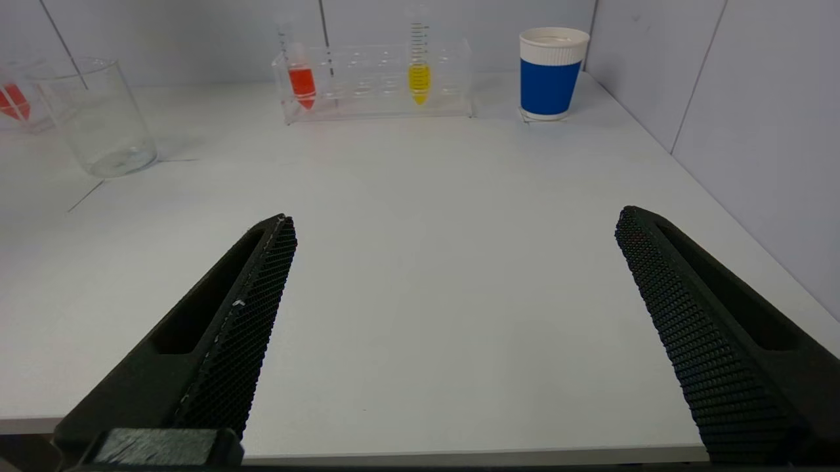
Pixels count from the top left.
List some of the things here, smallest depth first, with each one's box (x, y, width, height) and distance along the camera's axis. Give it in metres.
clear glass beaker: [30, 58, 128, 120], 0.403 m
blue paper cup: [520, 28, 70, 93], 0.463 m
test tube: [407, 3, 25, 102], 0.515 m
test tube: [287, 43, 29, 66], 0.519 m
clear test tube rack: [272, 40, 201, 85], 0.557 m

